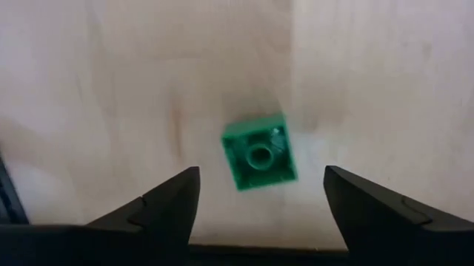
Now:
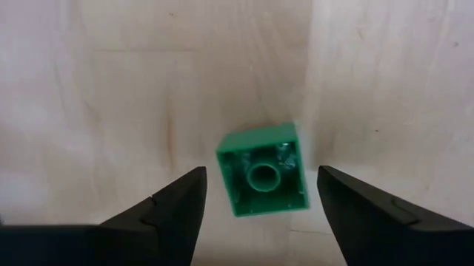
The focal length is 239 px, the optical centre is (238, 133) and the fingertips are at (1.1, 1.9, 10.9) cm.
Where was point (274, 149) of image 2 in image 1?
[267, 134]
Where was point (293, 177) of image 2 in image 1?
[284, 155]
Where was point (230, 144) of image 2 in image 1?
[231, 132]
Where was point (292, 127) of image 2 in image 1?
[281, 114]
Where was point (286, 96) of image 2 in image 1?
[275, 89]
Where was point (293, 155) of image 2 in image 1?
[283, 138]
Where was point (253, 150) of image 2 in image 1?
[250, 135]
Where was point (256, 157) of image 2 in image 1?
[253, 141]
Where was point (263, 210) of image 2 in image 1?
[260, 183]
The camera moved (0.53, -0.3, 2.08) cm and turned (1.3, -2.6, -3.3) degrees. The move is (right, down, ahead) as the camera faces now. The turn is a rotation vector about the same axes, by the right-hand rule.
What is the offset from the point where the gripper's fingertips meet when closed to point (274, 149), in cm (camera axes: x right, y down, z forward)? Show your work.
Same point in image 1: (267, 134)
Lens distortion: small, but the parallax is too slight for a reliable depth
Estimated depth ≈ 9.2 cm
Right of the camera = (x − centre x) × depth / focal length = (274 − 238) × 9.2 / 239 = 1.4 cm
Down from the camera = (y − centre y) × depth / focal length = (149 − 133) × 9.2 / 239 = 0.6 cm
From the fingertips = (right, down, depth) − fingertips = (1.4, 0.6, 9.2) − (1.1, 1.9, 10.9) = (0.3, -1.3, -1.7) cm
Would closing now pinch that exact spot? maybe
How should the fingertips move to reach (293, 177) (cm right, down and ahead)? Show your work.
Same point in image 1: (284, 155)
Lens distortion: small, but the parallax is too slight for a reliable depth
Estimated depth ≈ 9.6 cm
Right of the camera = (x − centre x) × depth / focal length = (293 − 238) × 9.6 / 239 = 2.2 cm
Down from the camera = (y − centre y) × depth / focal length = (177 − 133) × 9.6 / 239 = 1.8 cm
From the fingertips = (right, down, depth) − fingertips = (2.2, 1.8, 9.6) − (1.1, 1.9, 10.9) = (1.1, -0.1, -1.3) cm
Would closing now pinch that exact spot? yes
